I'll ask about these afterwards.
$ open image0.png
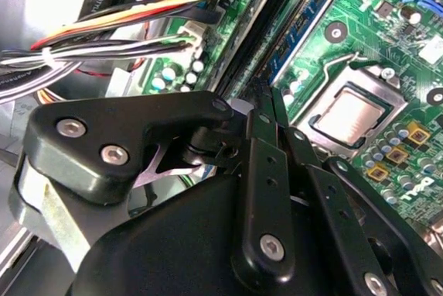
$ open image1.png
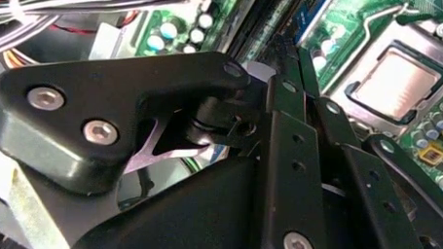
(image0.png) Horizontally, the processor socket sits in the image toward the right.
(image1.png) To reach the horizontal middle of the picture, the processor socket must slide left.
